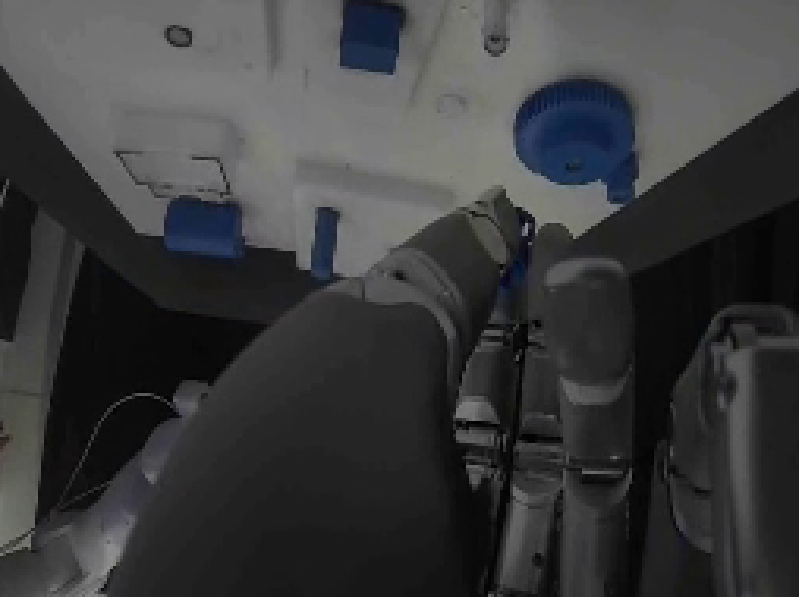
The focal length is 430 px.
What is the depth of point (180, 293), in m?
0.662
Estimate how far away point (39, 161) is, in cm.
26.7
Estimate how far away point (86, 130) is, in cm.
22.5
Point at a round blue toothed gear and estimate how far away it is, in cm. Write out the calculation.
Position in the image: (570, 130)
Opposite edges: (574, 80), (574, 183)
Size in the image = 183 − 80 = 103 px
True size ≈ 4.7 cm
Depth = focal length × true size / size in the image = 430 × 4.7 / 103 = 19.6 cm
